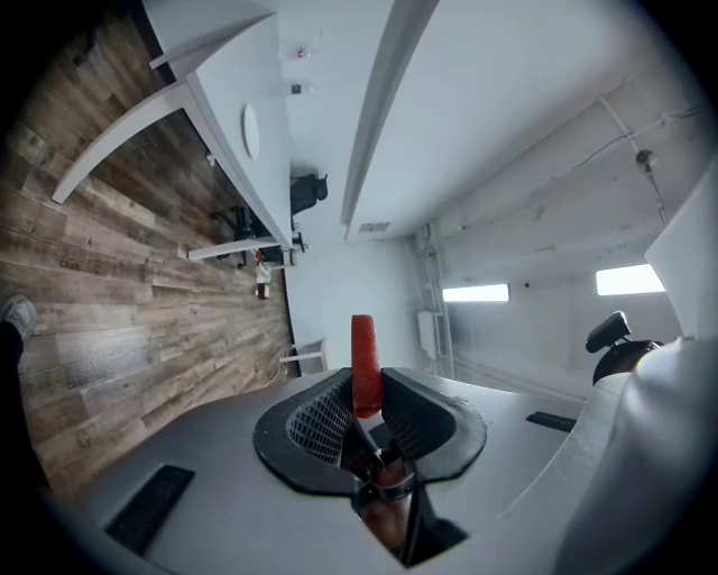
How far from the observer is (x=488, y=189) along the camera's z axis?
5.653 feet

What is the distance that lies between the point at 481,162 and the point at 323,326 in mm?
3626

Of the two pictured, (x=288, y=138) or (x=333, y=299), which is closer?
(x=288, y=138)

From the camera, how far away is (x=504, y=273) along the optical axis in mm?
1947

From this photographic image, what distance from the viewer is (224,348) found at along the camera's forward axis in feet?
3.710

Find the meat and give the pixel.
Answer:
[364, 362]

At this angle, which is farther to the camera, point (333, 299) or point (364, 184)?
point (333, 299)

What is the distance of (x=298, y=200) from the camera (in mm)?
1706

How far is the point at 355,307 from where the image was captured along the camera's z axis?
352.4 cm

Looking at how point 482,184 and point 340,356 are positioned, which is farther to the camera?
point 340,356

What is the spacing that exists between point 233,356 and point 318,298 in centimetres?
220.7

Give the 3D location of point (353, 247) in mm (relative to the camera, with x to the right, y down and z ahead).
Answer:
(-183, -851, 3625)

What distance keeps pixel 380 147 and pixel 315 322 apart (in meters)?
3.089

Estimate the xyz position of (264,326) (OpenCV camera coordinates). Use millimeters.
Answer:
(-1334, 538, 2091)

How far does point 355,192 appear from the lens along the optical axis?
6.804ft

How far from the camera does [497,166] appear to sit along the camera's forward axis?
56.01 inches

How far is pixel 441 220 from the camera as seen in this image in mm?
2774

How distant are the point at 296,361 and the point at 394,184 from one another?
11.436 ft
